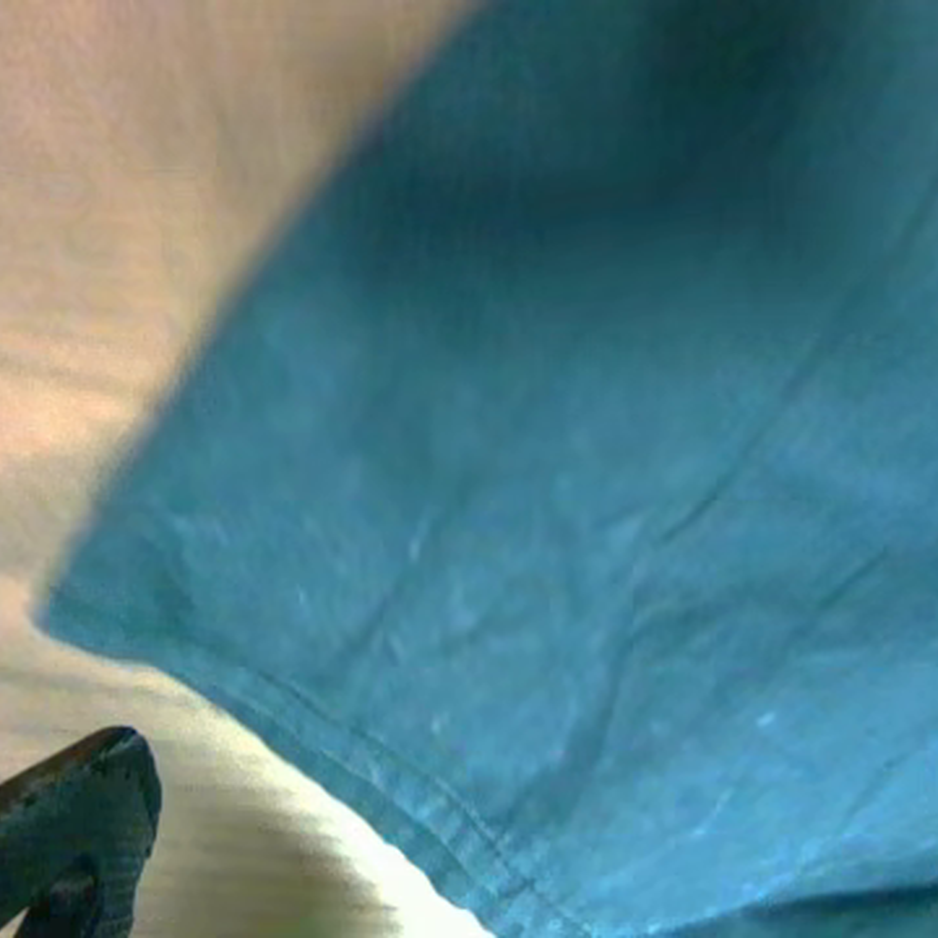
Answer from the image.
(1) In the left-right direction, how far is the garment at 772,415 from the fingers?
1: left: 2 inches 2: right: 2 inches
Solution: 2: right: 2 inches
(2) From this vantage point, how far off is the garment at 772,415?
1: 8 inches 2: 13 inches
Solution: 1: 8 inches
